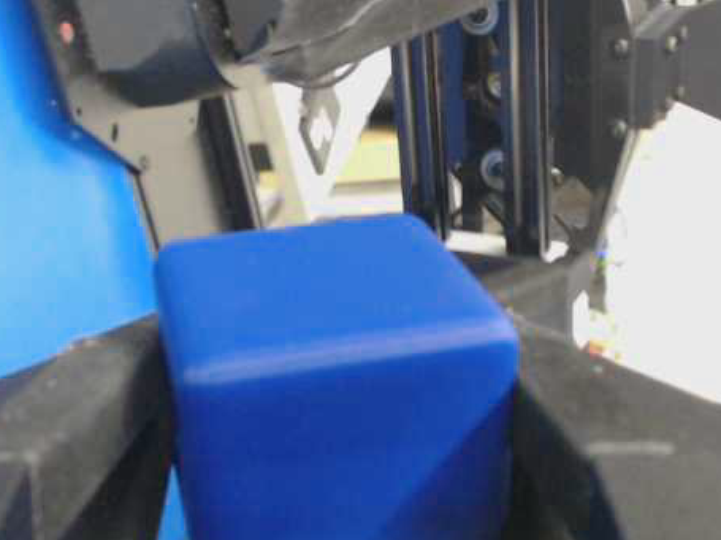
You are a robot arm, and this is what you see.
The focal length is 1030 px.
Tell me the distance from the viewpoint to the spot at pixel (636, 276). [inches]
Approximately 122.5 in.
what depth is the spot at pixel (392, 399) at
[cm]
That's 10.8 cm.
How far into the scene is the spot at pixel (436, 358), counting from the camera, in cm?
It's 10.8 cm away.
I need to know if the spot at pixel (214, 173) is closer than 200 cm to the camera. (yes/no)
yes
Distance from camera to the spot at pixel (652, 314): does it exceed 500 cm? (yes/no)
no
